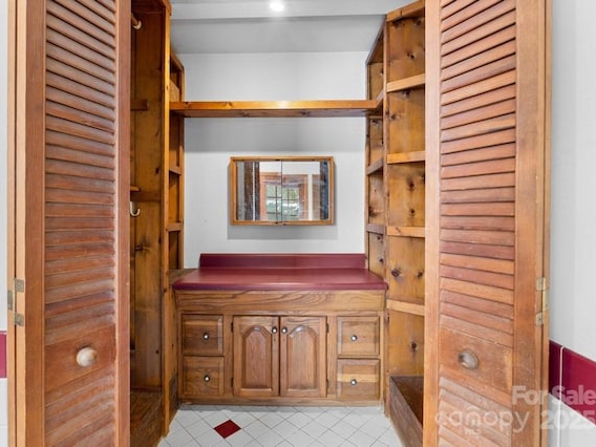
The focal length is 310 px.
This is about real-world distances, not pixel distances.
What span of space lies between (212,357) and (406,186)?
1.59m

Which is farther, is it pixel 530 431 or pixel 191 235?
pixel 191 235

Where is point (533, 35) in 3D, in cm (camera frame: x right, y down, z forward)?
(54, -43, 73)

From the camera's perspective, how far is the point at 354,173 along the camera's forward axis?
2.36 m

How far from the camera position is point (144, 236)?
5.53ft

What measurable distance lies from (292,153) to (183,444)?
1.95 m

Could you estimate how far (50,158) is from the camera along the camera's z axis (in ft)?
2.33

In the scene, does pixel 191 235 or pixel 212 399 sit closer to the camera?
pixel 212 399

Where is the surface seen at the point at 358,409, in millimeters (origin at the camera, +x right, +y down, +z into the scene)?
(371, 1157, 1918)

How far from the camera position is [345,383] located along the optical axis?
189 cm

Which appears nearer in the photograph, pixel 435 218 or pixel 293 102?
pixel 435 218

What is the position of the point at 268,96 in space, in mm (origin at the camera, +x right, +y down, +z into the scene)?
(-234, -978, 2335)

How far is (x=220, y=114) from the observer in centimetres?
212

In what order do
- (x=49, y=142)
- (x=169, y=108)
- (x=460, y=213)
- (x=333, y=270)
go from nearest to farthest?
(x=49, y=142)
(x=460, y=213)
(x=169, y=108)
(x=333, y=270)

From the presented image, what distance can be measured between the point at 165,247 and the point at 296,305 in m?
0.84

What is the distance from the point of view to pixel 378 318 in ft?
6.22

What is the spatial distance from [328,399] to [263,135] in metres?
1.87

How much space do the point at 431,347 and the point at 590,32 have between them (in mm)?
850

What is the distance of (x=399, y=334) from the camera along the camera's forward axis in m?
1.88

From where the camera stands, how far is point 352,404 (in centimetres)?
191

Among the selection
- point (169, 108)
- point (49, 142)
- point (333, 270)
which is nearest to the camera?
point (49, 142)

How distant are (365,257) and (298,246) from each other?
0.52m

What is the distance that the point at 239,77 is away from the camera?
2.34 metres
